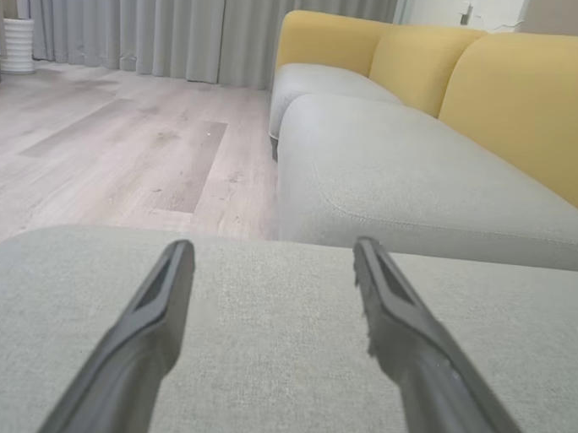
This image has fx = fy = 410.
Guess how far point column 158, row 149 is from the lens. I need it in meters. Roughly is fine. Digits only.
1.8
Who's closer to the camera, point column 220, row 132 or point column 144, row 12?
point column 220, row 132
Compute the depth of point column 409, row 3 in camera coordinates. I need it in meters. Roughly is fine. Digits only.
3.2
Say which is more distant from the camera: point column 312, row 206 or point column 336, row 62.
point column 336, row 62
